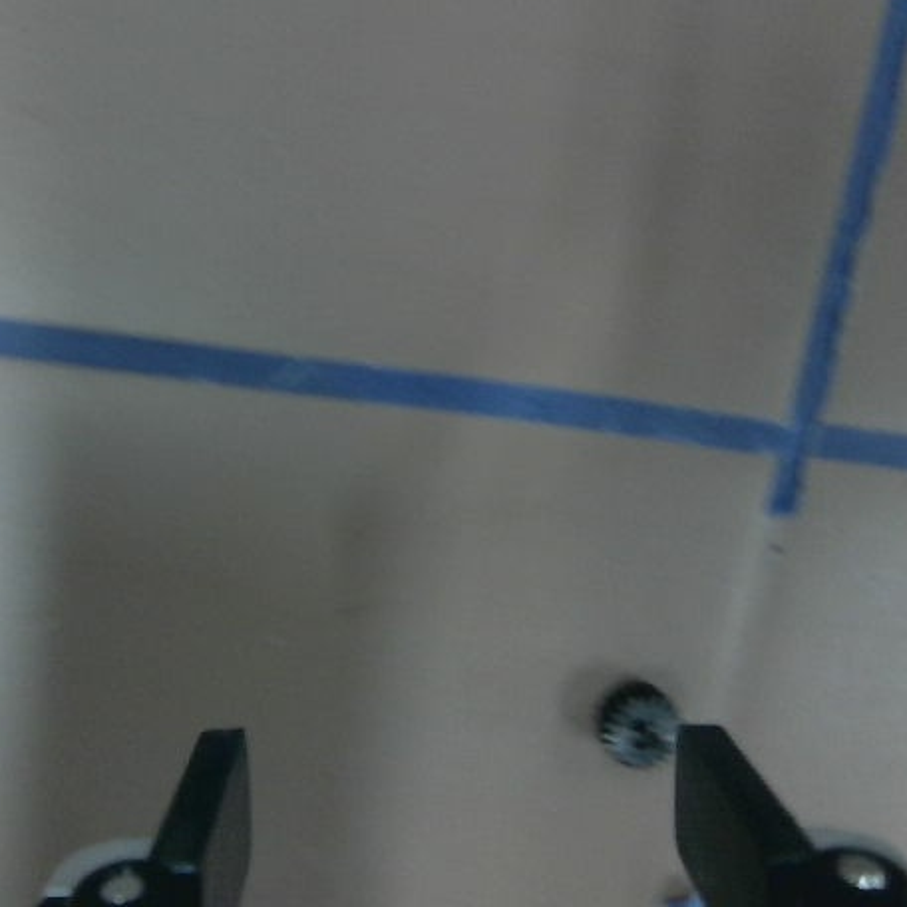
Width-wise, the small dark toothed metal gear comes in at 0.023 meters.
The camera's distance to the small dark toothed metal gear comes out to 0.260 meters.
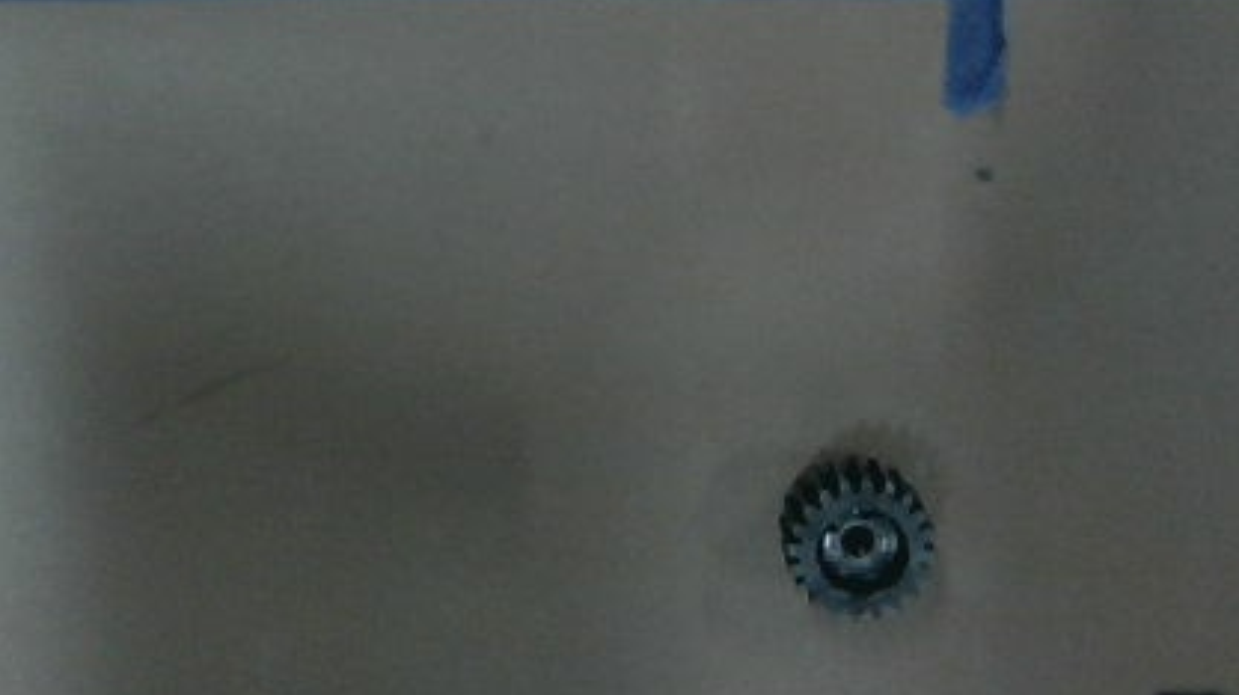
The camera's distance to the small dark toothed metal gear comes out to 0.203 meters.
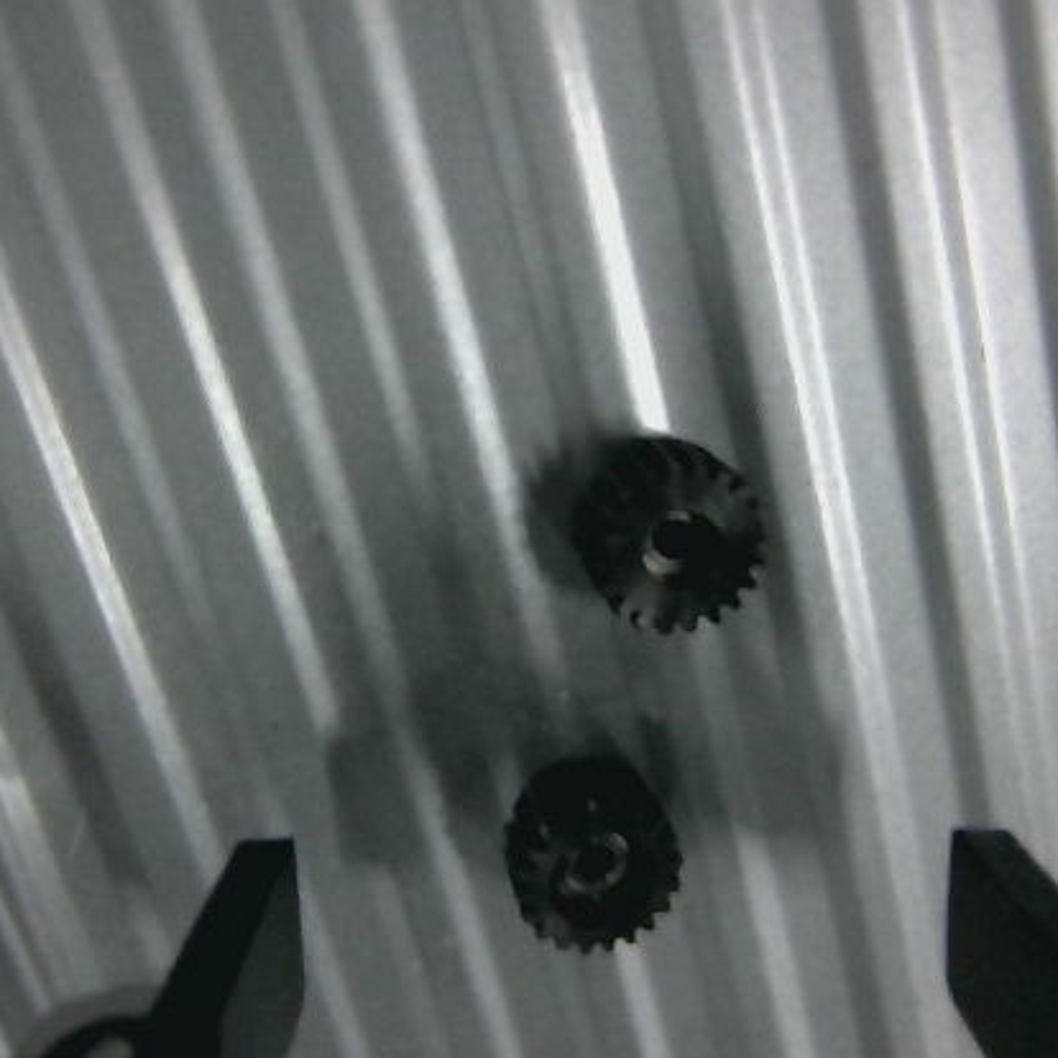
The camera's distance to the small dark toothed metal gear at pixel column 668, row 522 comes out to 0.144 meters.
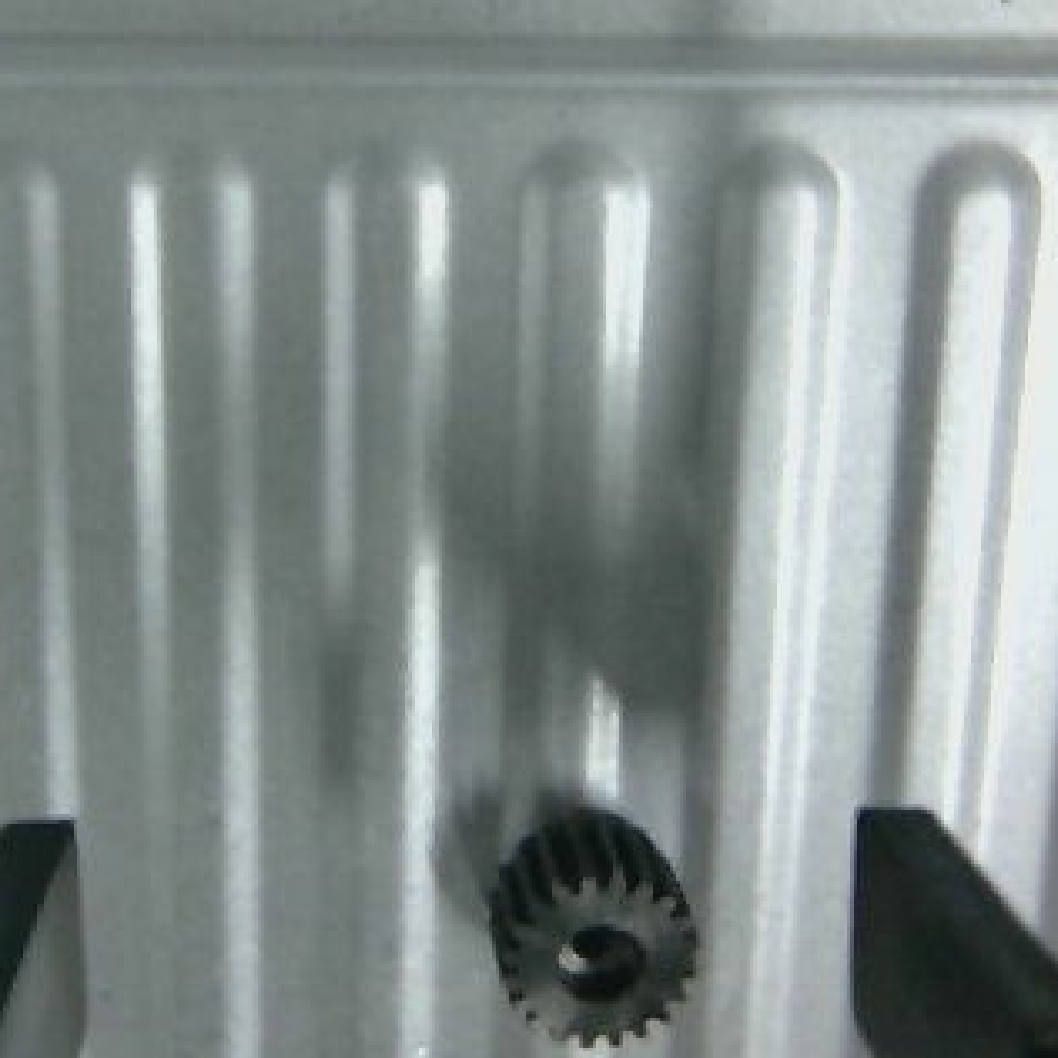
The camera's distance to the tray comes out to 0.165 meters.
